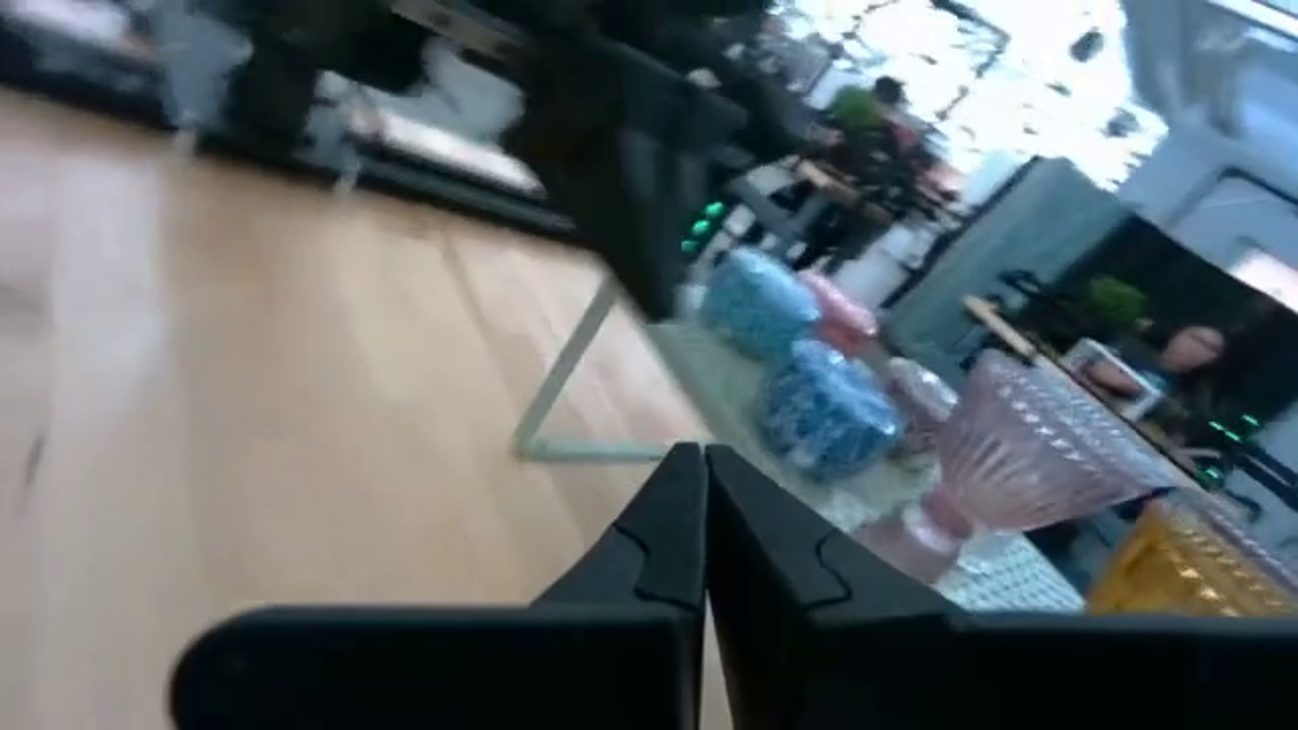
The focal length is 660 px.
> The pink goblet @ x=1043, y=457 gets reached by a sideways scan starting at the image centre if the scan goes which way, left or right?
Right
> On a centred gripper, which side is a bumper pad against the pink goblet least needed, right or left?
Left
